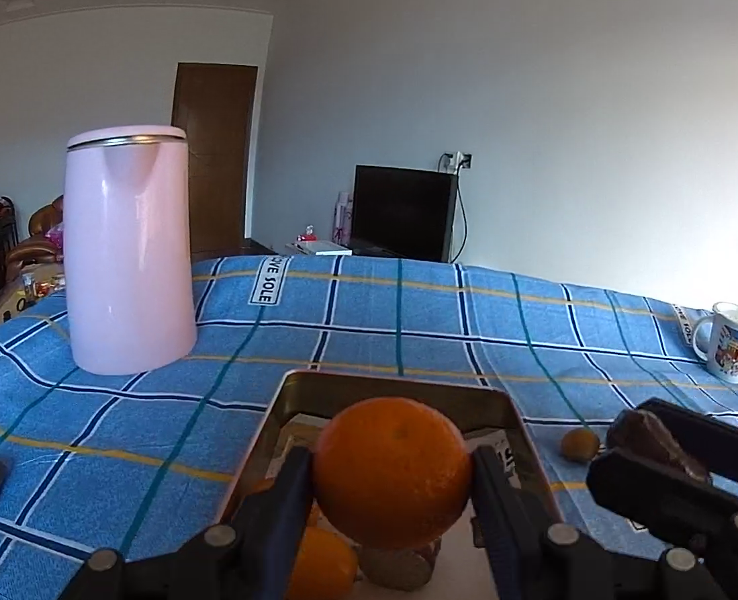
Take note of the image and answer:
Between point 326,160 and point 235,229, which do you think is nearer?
point 326,160

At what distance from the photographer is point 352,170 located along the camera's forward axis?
8.514 ft

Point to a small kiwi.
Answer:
(579, 445)

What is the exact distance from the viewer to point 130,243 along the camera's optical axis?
302 millimetres

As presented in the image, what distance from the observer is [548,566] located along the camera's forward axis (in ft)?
0.21

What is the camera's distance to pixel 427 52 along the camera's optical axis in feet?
6.25

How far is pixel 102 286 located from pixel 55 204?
11.998 ft

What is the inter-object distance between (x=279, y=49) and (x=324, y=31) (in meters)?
1.06

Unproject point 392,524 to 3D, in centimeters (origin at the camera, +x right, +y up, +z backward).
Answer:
(0.5, -5.5, -9.1)

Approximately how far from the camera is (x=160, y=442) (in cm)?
23.5

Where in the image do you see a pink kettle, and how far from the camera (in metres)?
[131, 248], 0.304 metres

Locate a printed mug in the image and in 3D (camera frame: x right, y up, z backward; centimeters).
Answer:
[732, 339], at (49.8, -3.5, -39.9)

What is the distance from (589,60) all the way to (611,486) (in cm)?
164.7

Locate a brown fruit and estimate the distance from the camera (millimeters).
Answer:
(395, 568), 150 millimeters

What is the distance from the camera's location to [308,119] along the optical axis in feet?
10.15

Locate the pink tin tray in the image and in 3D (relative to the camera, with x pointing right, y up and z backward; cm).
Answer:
(389, 386), at (1.3, -5.6, -26.2)

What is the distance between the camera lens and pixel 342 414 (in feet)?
0.37

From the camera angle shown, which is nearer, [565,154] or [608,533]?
[608,533]

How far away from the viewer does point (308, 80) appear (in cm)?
306.4

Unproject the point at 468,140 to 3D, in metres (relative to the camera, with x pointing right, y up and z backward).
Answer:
(0.445, 0.750, -1.764)

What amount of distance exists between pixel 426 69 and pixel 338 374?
6.965ft

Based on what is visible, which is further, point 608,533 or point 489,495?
point 608,533
